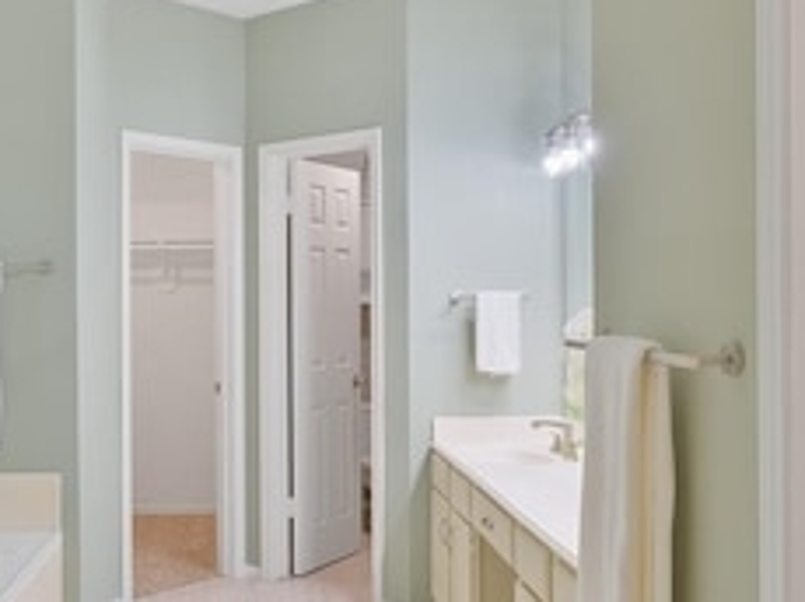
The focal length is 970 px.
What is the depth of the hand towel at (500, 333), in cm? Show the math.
Endpoints: (498, 289), (497, 377)
Physical span ≈ 35.4 cm
Span in the image = √((498 − 497)² + (377 − 289)²) = 88 px
Depth = focal length × physical span ÷ span in the image = 970 × 35.4 ÷ 88 = 390.2 cm
